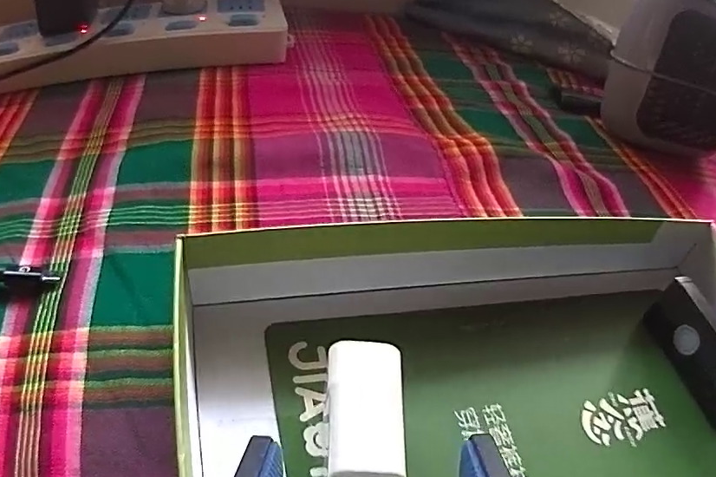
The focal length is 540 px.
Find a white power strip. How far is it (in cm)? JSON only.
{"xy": [236, 29], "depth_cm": 30.3}
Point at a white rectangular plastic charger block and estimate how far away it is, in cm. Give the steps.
Location: (366, 370)
Endpoints: (329, 426), (404, 429)
Size in the image = sqrt((404 - 329)**2 + (429 - 426)**2) = 75 px
Real size ~ 1.9 cm
Depth = focal length * real size / size in the image = 540 * 1.9 / 75 = 13.7 cm
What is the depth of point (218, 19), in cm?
31.1
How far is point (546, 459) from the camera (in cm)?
17.2
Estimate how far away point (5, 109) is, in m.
0.26
